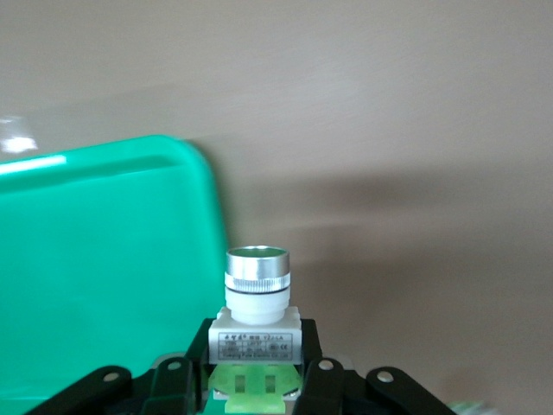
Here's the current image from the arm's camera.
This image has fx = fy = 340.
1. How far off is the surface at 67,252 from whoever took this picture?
approx. 12.1 inches
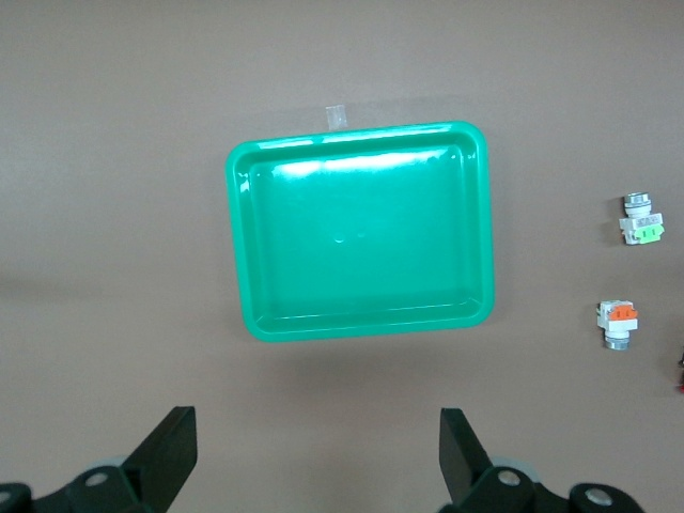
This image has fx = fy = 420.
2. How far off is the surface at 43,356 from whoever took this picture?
approx. 24.1 inches
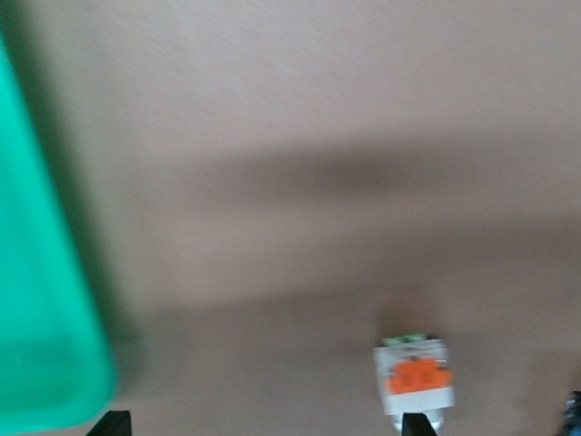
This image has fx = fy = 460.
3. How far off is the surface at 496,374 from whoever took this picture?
approx. 11.6 inches
